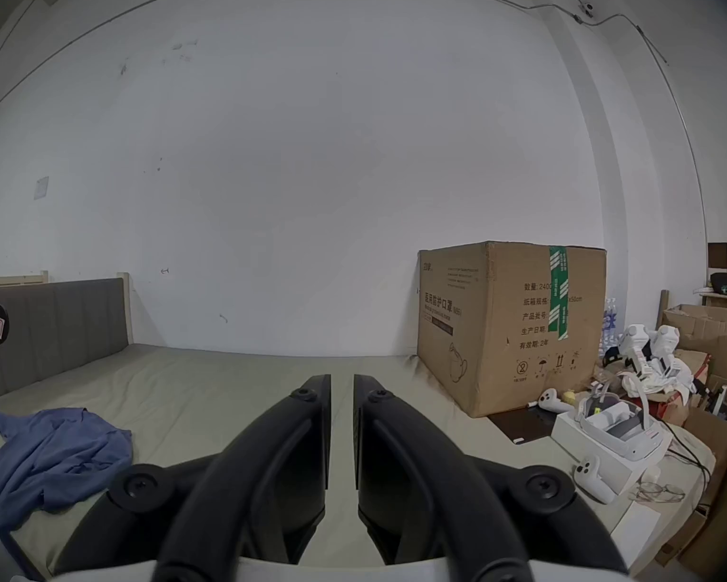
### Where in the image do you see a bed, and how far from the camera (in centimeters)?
(192,391), 73 cm

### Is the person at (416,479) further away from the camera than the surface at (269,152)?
The camera can't see the person from here.

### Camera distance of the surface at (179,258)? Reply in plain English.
The surface at (179,258) sits about 111 cm away.

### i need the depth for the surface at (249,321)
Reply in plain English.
Close to 118 cm.

